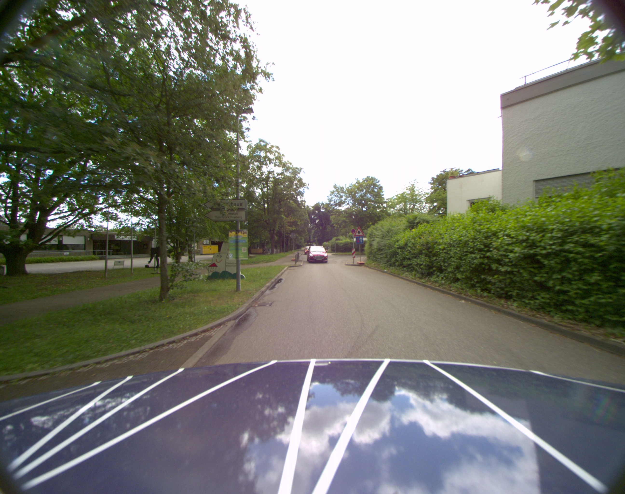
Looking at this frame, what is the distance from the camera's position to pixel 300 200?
3524 cm

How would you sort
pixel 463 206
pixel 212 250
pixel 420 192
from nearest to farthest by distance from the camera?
pixel 463 206
pixel 420 192
pixel 212 250

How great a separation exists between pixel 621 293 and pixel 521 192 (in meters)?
8.55

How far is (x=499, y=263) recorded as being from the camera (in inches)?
199

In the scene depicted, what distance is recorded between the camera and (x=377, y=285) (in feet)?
29.2

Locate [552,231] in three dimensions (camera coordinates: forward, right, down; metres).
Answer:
(4.20, 4.58, -0.34)

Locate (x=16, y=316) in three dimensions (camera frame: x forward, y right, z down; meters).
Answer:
(6.01, -8.15, 1.82)

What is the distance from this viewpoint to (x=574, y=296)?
12.1 ft

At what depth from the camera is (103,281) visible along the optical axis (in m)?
12.5

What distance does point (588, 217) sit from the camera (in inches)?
148

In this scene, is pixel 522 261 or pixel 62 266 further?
pixel 62 266

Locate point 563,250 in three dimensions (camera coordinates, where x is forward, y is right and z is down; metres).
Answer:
(3.87, 4.41, 0.01)

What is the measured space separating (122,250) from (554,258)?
50.8 m

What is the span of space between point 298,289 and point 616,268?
762 centimetres

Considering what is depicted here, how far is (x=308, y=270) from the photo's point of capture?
15715 millimetres

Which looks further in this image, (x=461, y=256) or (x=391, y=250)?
(x=391, y=250)

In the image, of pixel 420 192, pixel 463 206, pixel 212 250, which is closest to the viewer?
pixel 463 206

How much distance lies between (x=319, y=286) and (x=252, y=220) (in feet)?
99.3

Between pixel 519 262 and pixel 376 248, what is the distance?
436 inches

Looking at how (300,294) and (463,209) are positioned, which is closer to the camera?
(300,294)

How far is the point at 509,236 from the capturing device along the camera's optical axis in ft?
17.2

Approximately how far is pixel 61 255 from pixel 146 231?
19297 millimetres

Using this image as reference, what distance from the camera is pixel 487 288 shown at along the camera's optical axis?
226 inches
